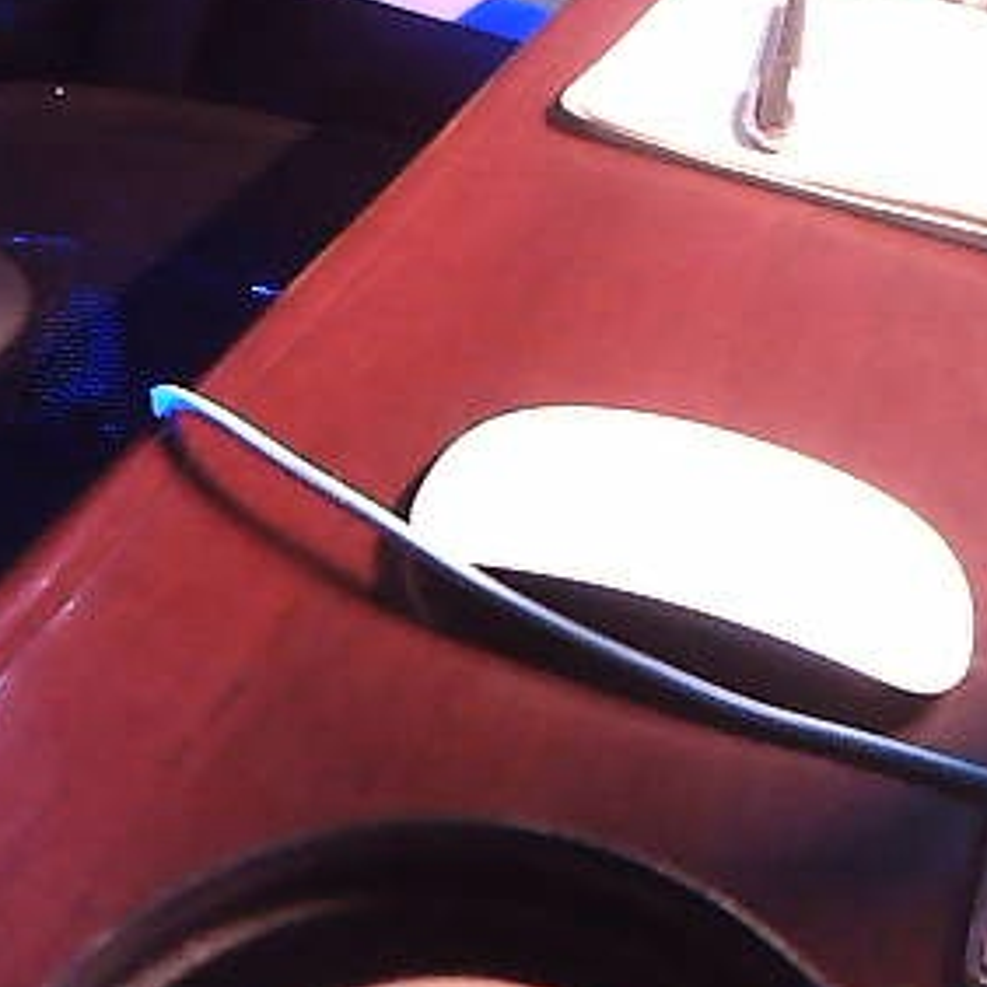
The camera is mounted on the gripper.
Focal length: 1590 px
- the mouse at x=638, y=523 length estimate: 0.115 m
